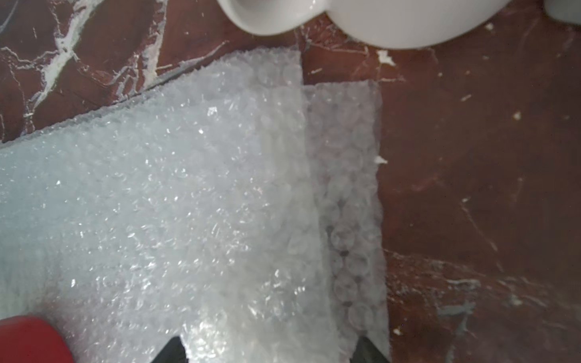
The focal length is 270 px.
Say how far point 423,153 is from point 352,299. I need it in inches. 2.5
Compute the depth of point 450,262 in camera coordinates. I need it in inches. 4.4
What is the distance between the camera and point 429,328 (inches)? 4.4
